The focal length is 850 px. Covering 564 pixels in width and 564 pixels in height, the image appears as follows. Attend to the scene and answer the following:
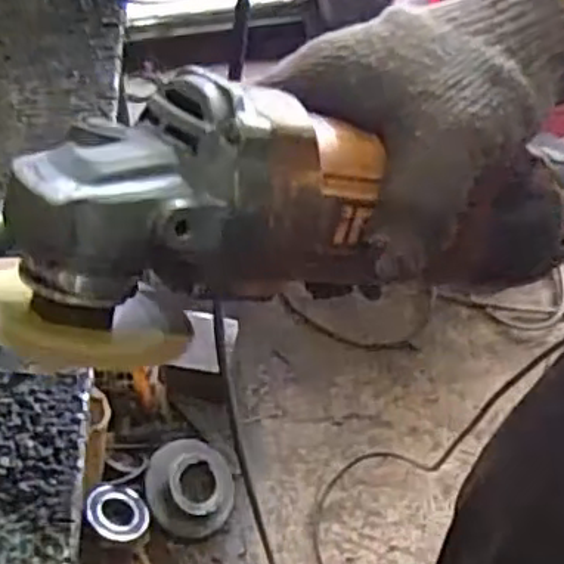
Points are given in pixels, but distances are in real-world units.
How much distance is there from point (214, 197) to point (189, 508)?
99.6 centimetres

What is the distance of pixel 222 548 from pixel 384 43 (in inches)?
40.29

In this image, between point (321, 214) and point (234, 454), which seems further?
point (234, 454)

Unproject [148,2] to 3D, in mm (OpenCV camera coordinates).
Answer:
(-279, -583, 1751)

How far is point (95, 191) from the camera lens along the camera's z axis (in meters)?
0.258

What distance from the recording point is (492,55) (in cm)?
30.8

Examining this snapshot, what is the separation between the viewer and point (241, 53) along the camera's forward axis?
1.819m

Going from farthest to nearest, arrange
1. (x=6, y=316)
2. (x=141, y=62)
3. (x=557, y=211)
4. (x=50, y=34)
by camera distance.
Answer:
(x=141, y=62) > (x=50, y=34) > (x=557, y=211) > (x=6, y=316)

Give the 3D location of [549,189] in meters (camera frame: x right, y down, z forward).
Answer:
(0.112, -0.039, 0.367)

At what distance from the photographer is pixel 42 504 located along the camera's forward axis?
0.349 metres

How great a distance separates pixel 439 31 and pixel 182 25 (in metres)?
1.499

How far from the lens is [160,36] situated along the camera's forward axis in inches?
68.24

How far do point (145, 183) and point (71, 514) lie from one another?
6.21 inches

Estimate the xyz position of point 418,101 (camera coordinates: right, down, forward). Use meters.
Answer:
(0.047, -0.063, 0.303)

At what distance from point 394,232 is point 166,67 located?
152.3 centimetres

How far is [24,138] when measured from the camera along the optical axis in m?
0.469

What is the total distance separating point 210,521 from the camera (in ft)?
3.965

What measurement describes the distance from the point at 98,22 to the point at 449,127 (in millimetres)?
304

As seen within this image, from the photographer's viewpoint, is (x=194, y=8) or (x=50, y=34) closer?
(x=50, y=34)

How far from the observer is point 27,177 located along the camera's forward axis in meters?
0.262

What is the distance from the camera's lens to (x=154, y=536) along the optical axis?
1198 mm

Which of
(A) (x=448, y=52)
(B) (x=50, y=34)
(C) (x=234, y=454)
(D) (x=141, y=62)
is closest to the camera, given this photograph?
(A) (x=448, y=52)

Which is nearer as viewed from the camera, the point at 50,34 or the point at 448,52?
the point at 448,52
